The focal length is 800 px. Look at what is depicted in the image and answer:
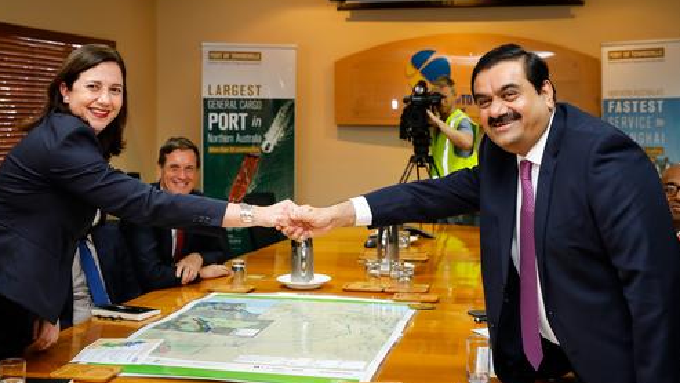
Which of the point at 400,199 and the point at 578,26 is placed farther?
the point at 578,26

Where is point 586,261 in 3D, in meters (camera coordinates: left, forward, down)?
(-0.54, 1.75, 0.15)

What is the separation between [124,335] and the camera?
7.27ft

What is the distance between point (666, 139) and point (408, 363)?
5.36 meters

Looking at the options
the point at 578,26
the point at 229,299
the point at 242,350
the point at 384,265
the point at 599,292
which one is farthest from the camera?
the point at 578,26

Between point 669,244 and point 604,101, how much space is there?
542 cm

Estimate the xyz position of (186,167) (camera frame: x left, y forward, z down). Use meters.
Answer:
(0.70, 3.66, -0.11)

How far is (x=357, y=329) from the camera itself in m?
2.30

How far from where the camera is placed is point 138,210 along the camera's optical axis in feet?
7.19

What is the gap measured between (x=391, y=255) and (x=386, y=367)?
1536mm

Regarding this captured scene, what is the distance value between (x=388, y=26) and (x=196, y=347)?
5750 millimetres

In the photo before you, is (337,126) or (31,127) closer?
(31,127)

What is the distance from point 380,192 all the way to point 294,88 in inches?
197

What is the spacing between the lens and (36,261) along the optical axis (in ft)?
6.54

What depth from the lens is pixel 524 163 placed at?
1.93m

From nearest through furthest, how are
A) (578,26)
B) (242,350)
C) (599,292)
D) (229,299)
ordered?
(599,292), (242,350), (229,299), (578,26)

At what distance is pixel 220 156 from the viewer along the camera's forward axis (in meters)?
7.26

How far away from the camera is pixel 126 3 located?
7054 millimetres

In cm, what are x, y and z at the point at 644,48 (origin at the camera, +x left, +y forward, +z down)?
(-253, 670, -119)

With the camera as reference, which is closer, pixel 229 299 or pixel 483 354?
pixel 483 354

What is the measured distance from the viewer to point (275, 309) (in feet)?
8.45

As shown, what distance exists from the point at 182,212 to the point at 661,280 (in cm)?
126

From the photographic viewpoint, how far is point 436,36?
23.9 feet
